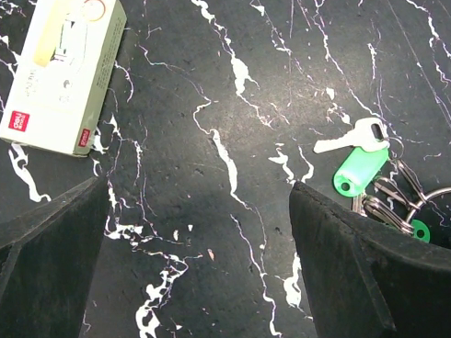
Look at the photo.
Which side of the green tag located at x=362, y=165 is its near side to the gripper, right or left, as the camera sees it?

Left.

Which direction, right or left, would the silver key located at x=362, y=136 travel in this view if relocated to the gripper's other side?

Left.

